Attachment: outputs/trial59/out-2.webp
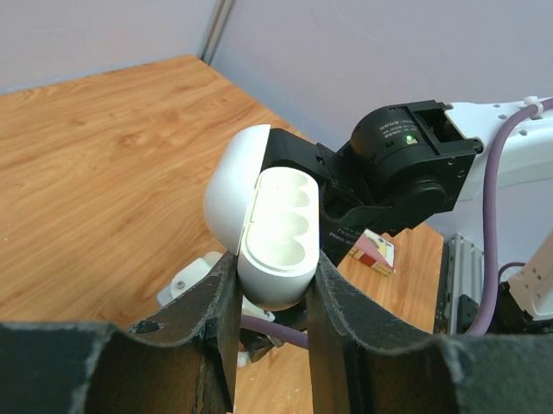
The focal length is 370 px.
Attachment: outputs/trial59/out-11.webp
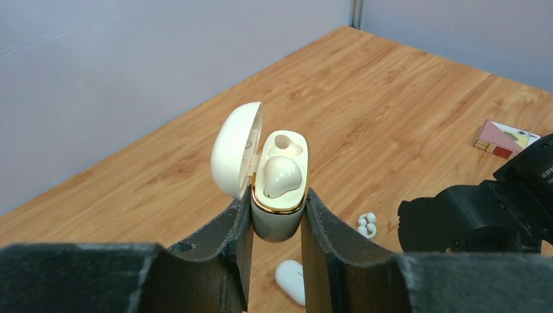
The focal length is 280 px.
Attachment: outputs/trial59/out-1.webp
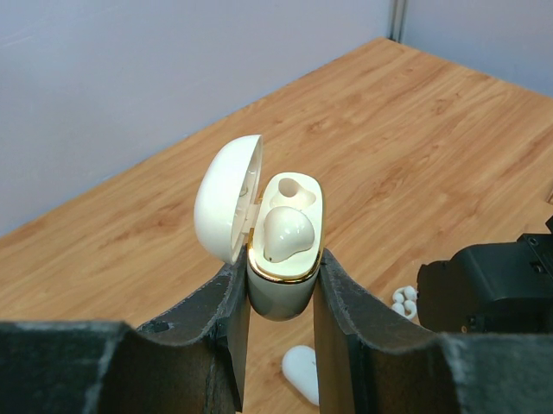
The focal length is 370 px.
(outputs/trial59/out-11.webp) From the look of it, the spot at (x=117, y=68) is 52.3 centimetres from the camera.
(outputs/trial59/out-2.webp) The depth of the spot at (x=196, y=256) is 47.8 centimetres.
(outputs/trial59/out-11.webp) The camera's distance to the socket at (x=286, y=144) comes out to 13.6 centimetres.
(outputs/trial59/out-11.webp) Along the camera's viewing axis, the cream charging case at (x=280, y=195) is 10.7 centimetres out.
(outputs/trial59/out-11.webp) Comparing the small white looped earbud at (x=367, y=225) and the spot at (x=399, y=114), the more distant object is the spot at (x=399, y=114).
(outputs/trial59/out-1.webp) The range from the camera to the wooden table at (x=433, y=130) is 64.3 centimetres.
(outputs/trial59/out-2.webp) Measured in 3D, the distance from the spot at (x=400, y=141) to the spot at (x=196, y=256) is 31.1 centimetres.
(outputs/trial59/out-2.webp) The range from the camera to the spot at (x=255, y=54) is 86.6 centimetres.
